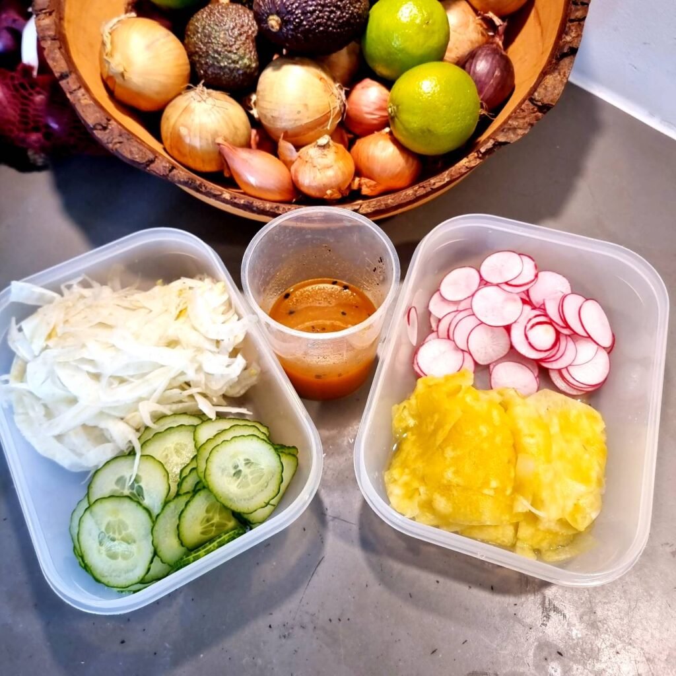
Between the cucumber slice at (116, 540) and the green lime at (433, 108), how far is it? 263 mm
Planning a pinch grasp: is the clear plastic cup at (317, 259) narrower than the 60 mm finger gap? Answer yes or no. no
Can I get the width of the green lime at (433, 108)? 48 mm
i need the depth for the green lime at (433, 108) 444 mm
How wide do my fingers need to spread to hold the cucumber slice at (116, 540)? 45 mm
